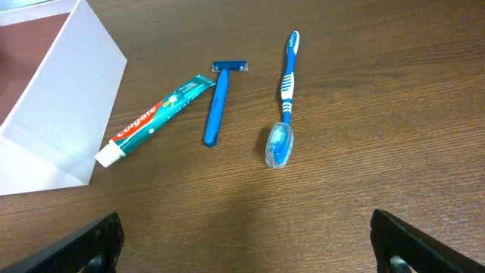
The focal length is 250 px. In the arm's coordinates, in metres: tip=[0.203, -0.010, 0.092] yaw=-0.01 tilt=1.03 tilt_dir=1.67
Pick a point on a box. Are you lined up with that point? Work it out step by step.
Box: at (63, 60)
Spot straight below the gripper: (264, 261)
Error right in the picture ~ -0.175 m
Error up in the picture ~ 0.161 m
Picture right, in the arm's axes = (cos(yaw), sin(yaw)) = (cos(-0.01), sin(-0.01)) = (1.000, -0.010)
Picture up, in the arm's axes = (-sin(yaw), cos(yaw)) = (0.010, 1.000)
Move = error right * picture right + error up * picture up = -0.175 * (1.000, -0.010) + 0.161 * (0.010, 1.000) = (-0.173, 0.163) m
New position = tip + move = (0.203, -0.010) + (-0.173, 0.163) = (0.030, 0.153) m
Distance to move = sqrt((-0.173)**2 + 0.163**2) = 0.238 m
Lined up (within 0.02 m)? 0.238 >= 0.02, so no
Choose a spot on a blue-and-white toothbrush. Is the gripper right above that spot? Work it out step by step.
Blue-and-white toothbrush: at (278, 146)
Spot straight below the gripper: (264, 261)
Error right in the picture ~ 0.017 m
Error up in the picture ~ 0.084 m
Picture right, in the arm's axes = (cos(yaw), sin(yaw)) = (cos(-0.01), sin(-0.01)) = (1.000, -0.010)
Picture up, in the arm's axes = (-sin(yaw), cos(yaw)) = (0.010, 1.000)
Move = error right * picture right + error up * picture up = 0.017 * (1.000, -0.010) + 0.084 * (0.010, 1.000) = (0.018, 0.084) m
New position = tip + move = (0.203, -0.010) + (0.018, 0.084) = (0.221, 0.074) m
Distance to move = sqrt(0.018**2 + 0.084**2) = 0.086 m
Lined up (within 0.02 m)? 0.086 >= 0.02, so no
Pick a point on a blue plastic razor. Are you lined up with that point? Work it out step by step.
Blue plastic razor: at (224, 67)
Spot straight below the gripper: (264, 261)
Error right in the picture ~ -0.037 m
Error up in the picture ~ 0.208 m
Picture right, in the arm's axes = (cos(yaw), sin(yaw)) = (cos(-0.01), sin(-0.01)) = (1.000, -0.010)
Picture up, in the arm's axes = (-sin(yaw), cos(yaw)) = (0.010, 1.000)
Move = error right * picture right + error up * picture up = -0.037 * (1.000, -0.010) + 0.208 * (0.010, 1.000) = (-0.035, 0.208) m
New position = tip + move = (0.203, -0.010) + (-0.035, 0.208) = (0.168, 0.198) m
Distance to move = sqrt((-0.035)**2 + 0.208**2) = 0.211 m
Lined up (within 0.02 m)? 0.211 >= 0.02, so no
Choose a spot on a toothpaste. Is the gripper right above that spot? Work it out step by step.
Toothpaste: at (130, 137)
Spot straight below the gripper: (264, 261)
Error right in the picture ~ -0.126 m
Error up in the picture ~ 0.109 m
Picture right, in the arm's axes = (cos(yaw), sin(yaw)) = (cos(-0.01), sin(-0.01)) = (1.000, -0.010)
Picture up, in the arm's axes = (-sin(yaw), cos(yaw)) = (0.010, 1.000)
Move = error right * picture right + error up * picture up = -0.126 * (1.000, -0.010) + 0.109 * (0.010, 1.000) = (-0.125, 0.110) m
New position = tip + move = (0.203, -0.010) + (-0.125, 0.110) = (0.078, 0.100) m
Distance to move = sqrt((-0.125)**2 + 0.110**2) = 0.167 m
Lined up (within 0.02 m)? 0.167 >= 0.02, so no
